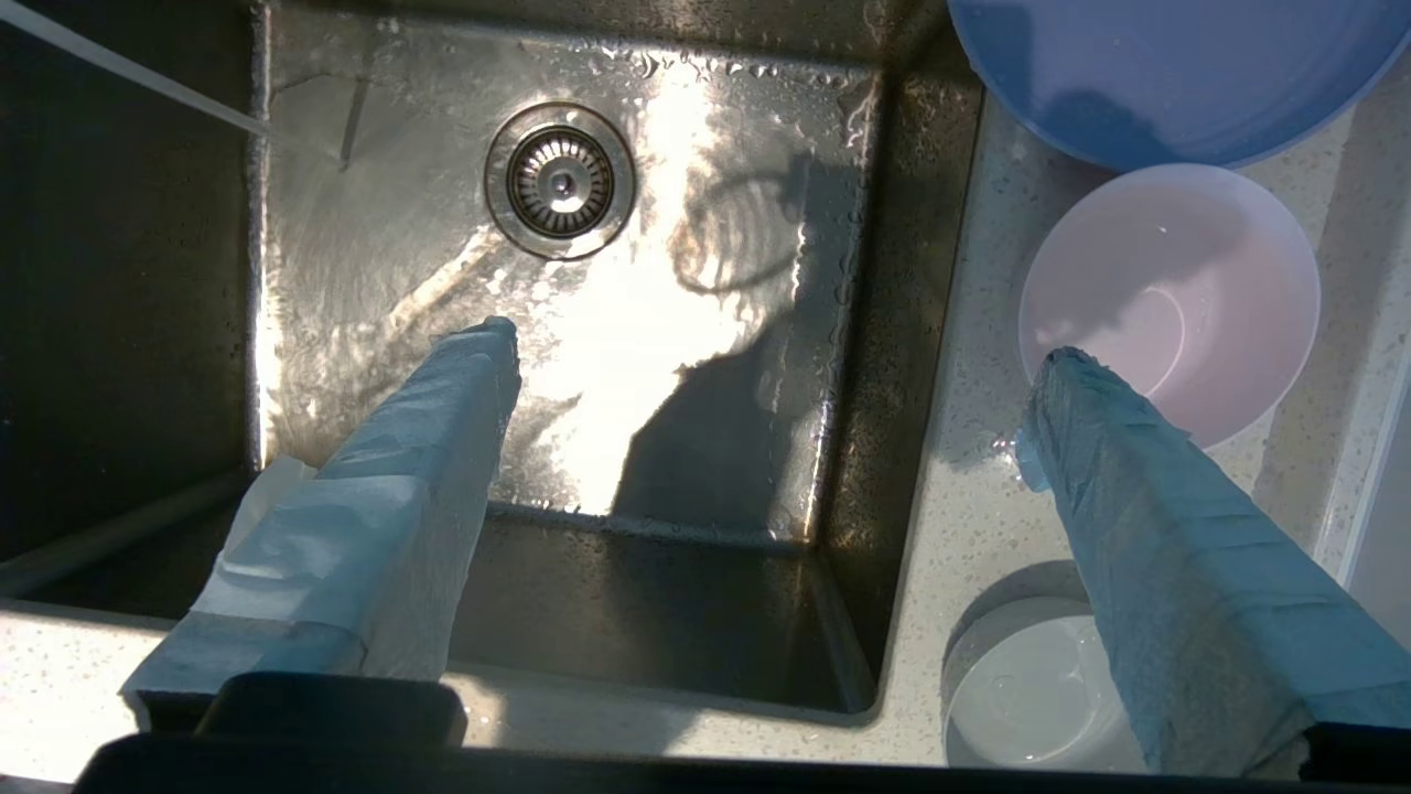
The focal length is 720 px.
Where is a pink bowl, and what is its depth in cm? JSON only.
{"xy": [1173, 303], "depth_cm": 32.7}
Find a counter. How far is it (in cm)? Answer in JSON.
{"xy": [971, 464], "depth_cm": 34.7}
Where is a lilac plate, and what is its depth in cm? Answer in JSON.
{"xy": [1169, 76], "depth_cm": 31.2}
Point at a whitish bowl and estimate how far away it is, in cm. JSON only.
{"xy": [1020, 689], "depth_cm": 36.0}
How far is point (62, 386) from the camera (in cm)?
42.8
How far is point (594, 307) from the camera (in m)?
0.565
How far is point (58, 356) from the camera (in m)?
0.423
